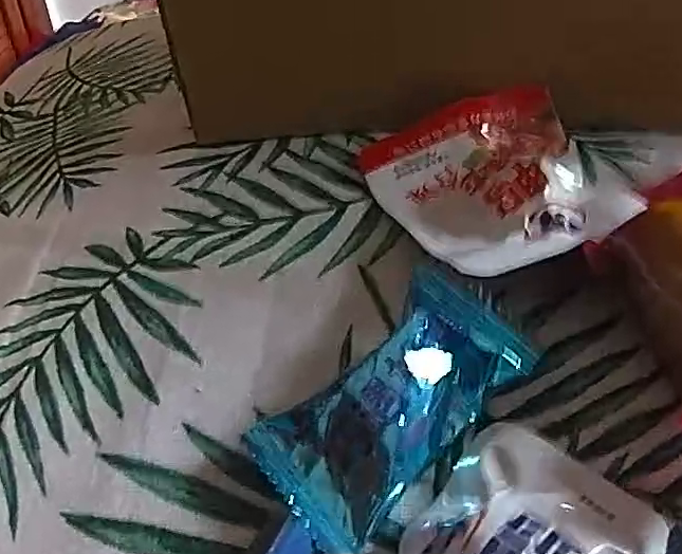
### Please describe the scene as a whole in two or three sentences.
Several packaged items, including a shiny blue packet and a red and white packet, lie on a light cloth printed with green palm leaves. A brown surface resembling the side of a cardboard box stands behind them. The lighting is uneven, with bright reflections on some of the packaging.

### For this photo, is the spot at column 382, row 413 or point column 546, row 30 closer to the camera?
the spot at column 382, row 413

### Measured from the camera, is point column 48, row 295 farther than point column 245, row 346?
yes

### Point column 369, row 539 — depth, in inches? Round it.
5 inches

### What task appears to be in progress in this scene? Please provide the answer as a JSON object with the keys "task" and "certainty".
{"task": "possibly sorting or packing packaged items near a cardboard box", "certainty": "low"}

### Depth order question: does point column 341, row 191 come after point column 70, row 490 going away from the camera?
yes

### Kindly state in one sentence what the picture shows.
The picture shows a number of colourful packets lying on a leaf-patterned cloth in front of what appears to be a brown cardboard box.

